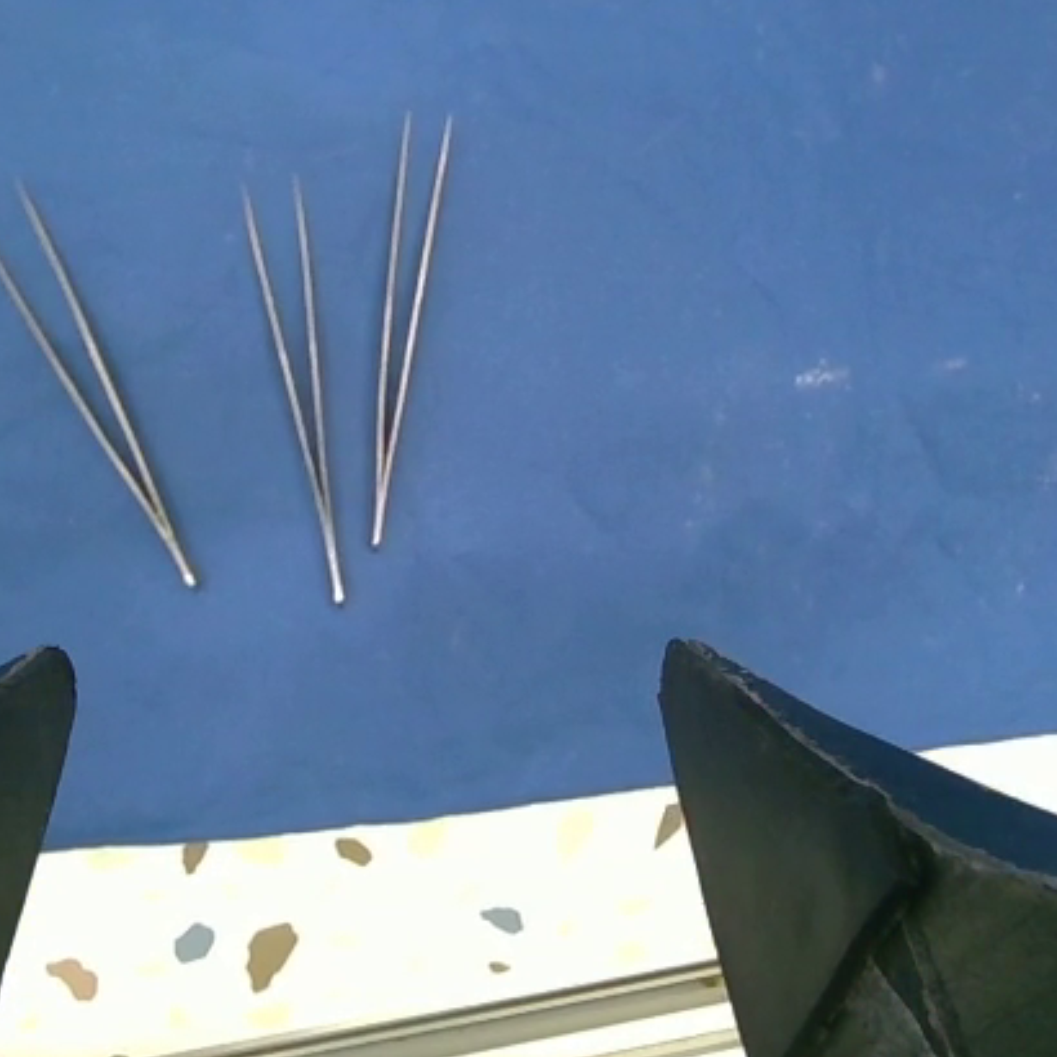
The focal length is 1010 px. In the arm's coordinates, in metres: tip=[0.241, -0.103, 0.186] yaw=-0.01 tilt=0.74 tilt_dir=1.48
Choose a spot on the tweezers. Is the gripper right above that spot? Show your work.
Tweezers: at (135, 470)
Going straight down, the gripper lands at: (349, 512)
Error right in the image ≈ -0.065 m
Error up in the image ≈ 0.013 m
Image right, in the arm's axes = (cos(yaw), sin(yaw)) = (cos(-0.01), sin(-0.01)) = (1.000, -0.010)
Image up, in the arm's axes = (-sin(yaw), cos(yaw)) = (0.010, 1.000)
Move = error right · image right + error up · image up = -0.065 · (1.000, -0.010) + 0.013 · (0.010, 1.000) = (-0.065, 0.014) m
New position = tip + move = (0.241, -0.103) + (-0.065, 0.014) = (0.176, -0.089) m
Distance to move = √((-0.065)² + 0.014²) = 0.066 m
Lined up (within 0.02 m)? 0.066 ≥ 0.02, so no
